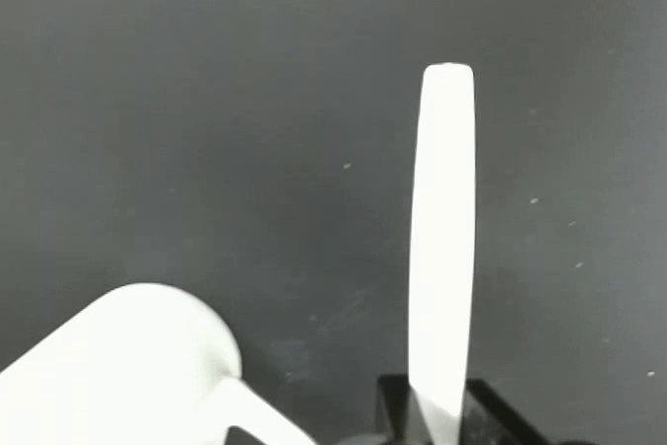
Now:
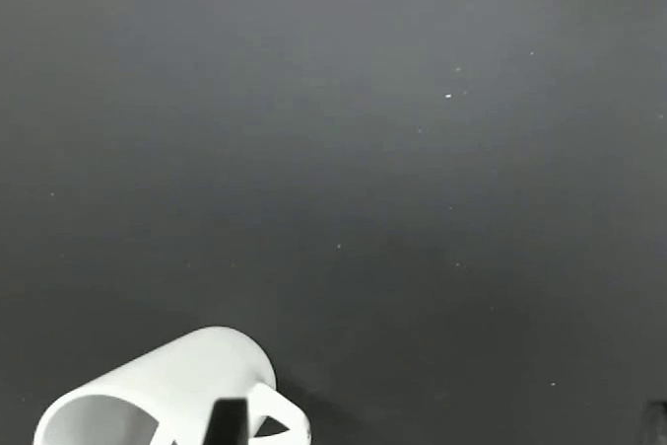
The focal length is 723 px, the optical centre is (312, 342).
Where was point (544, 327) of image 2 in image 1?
[651, 294]
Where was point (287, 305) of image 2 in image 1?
[265, 253]
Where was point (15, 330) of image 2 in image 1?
out of view
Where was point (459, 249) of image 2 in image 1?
[543, 176]
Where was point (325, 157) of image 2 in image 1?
[340, 16]
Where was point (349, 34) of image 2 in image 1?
out of view
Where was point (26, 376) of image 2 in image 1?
out of view
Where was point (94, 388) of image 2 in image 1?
out of view
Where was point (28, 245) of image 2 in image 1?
out of view
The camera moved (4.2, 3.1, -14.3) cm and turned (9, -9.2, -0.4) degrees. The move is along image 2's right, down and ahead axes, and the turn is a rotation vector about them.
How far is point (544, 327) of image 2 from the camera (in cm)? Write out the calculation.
In image 1: (651, 294)
Lens distortion: small
With the camera's turn undone = (651, 294) rotated by (-9, 9.2, 0.4) degrees = (807, 412)
Disparity in x = 807 - 544 = 263 px
Pixels from centre = 807 - 312 = 495 px
Depth = (focal length × move right - pixels from centre × move ahead) / disparity = (723 × 4.2 - 495 × (-14.3)) / 263 = (3036.6 - (-7078.5)) / 263 = 10115.1 / 263 = 38.5 cm
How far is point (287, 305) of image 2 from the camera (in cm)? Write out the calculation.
In image 1: (265, 253)
Lens distortion: small
With the camera's turn undone = (265, 253) rotated by (-9, 9.2, 0.4) degrees = (382, 367)
Disparity in x = 382 - 287 = 95 px
Pixels from centre = 382 - 312 = 70 px
Depth = (focal length × move right - pixels from centre × move ahead) / disparity = (723 × 4.2 - 70 × (-14.3)) / 95 = (3036.6 - (-1001)) / 95 = 4037.6 / 95 = 42.5 cm
